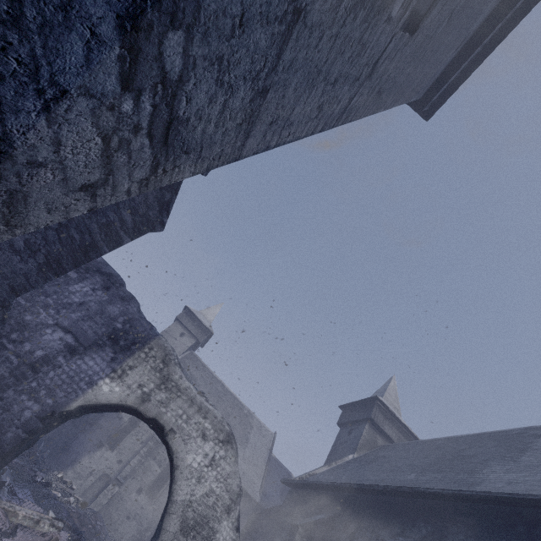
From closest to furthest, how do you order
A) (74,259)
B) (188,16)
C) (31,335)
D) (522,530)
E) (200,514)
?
(188,16) → (74,259) → (200,514) → (31,335) → (522,530)

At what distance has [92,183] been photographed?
158cm

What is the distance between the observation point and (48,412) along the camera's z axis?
5.07 meters

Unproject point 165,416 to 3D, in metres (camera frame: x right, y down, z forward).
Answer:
(-2.22, 3.08, 5.71)

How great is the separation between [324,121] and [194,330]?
1097 inches

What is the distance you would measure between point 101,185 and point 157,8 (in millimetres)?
943

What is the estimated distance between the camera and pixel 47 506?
916cm

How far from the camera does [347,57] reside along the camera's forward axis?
9.41 feet

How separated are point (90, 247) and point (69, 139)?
390 centimetres

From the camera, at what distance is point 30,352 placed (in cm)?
553

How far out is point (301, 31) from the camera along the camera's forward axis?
2004 mm

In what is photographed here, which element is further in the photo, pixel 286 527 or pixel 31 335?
pixel 286 527

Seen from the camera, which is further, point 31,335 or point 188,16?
point 31,335

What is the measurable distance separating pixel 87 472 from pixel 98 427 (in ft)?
8.43

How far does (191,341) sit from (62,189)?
2871 centimetres

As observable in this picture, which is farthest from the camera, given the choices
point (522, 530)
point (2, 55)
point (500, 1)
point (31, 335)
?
point (500, 1)

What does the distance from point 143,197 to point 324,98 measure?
12.0ft

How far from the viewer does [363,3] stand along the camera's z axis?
2.36 metres

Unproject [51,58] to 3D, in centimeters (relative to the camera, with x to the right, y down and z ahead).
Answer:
(-83, -80, 103)

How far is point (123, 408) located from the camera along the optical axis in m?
5.73

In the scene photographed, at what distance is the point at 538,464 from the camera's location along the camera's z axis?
8.12 m

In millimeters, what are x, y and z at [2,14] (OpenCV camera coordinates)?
(-847, -810, 856)

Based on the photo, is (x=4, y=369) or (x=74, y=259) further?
(x=4, y=369)
